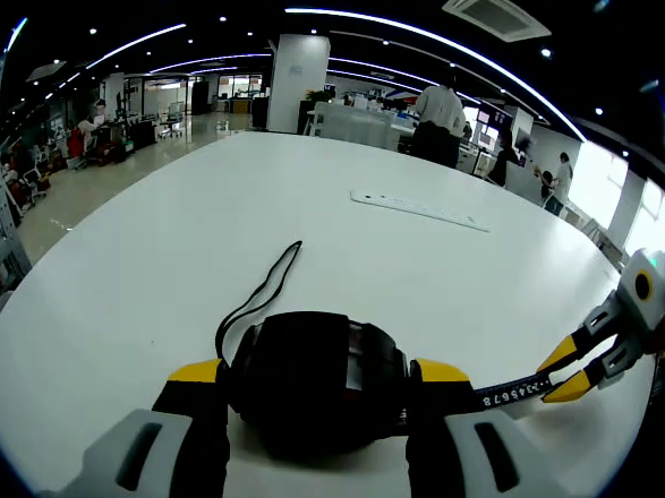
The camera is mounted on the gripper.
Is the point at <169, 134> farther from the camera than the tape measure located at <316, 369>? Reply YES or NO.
YES
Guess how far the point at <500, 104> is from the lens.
From the viewpoint of this photo, the point at <500, 104> is 431.1 centimeters away.
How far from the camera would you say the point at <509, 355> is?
Measured from the camera, the point at <509, 355> is 17.6 centimeters away.
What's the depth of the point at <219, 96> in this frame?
The distance from the camera to the point at <219, 96> is 502.3 centimeters.
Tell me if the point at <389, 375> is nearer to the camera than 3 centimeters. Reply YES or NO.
NO
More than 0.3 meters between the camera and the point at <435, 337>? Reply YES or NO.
NO
